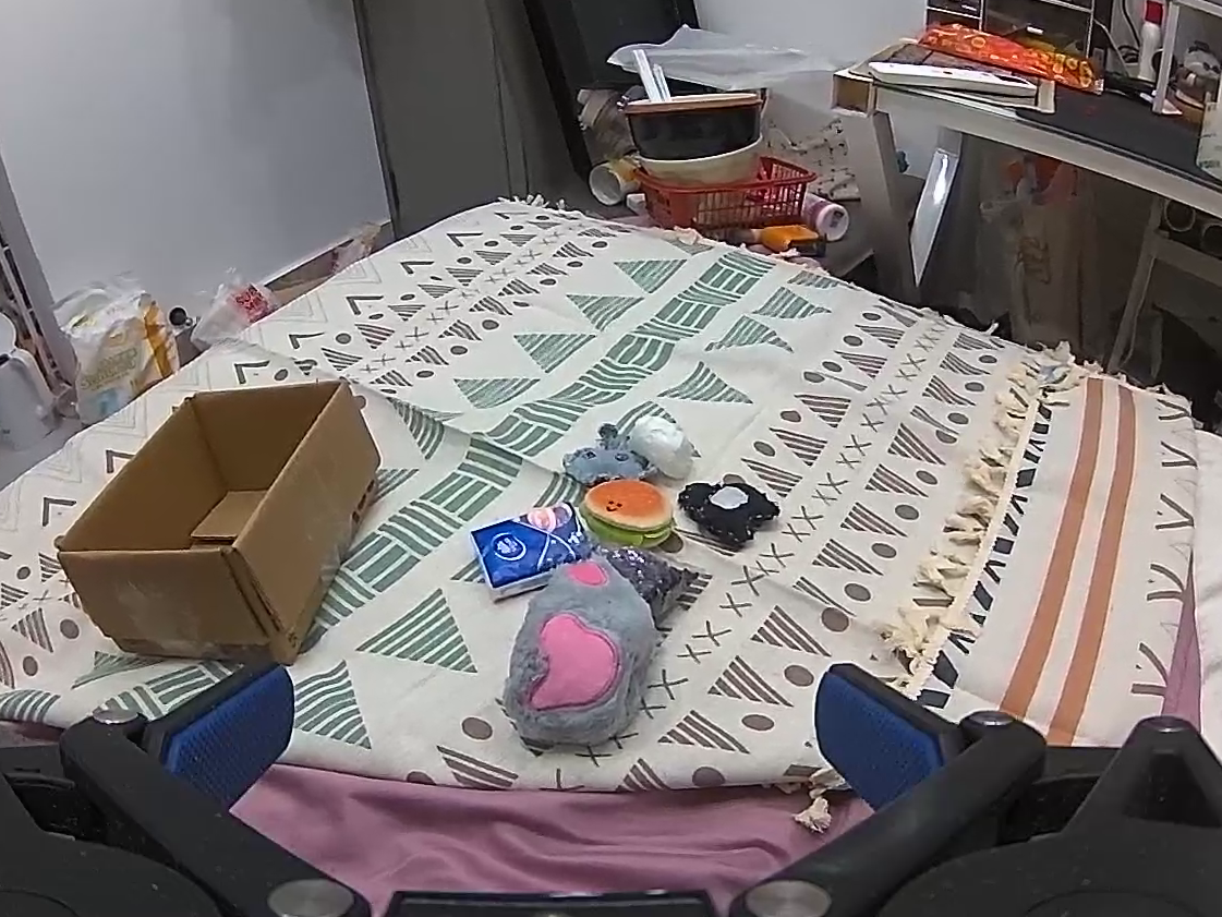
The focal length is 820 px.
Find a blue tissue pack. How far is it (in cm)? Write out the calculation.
Position in the image: (519, 552)
Edges: (481, 567), (585, 532)
Apparent size = √((585 − 481)² + (567 − 532)²) = 110 px
Actual size ≈ 7.1 cm
Distance = focal length × actual size ÷ apparent size = 820 × 7.1 ÷ 110 = 52.9 cm
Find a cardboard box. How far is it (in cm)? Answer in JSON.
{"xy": [229, 473], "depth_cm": 64.6}
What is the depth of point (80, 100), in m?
1.306
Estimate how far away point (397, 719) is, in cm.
44.1
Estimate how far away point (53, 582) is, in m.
0.591
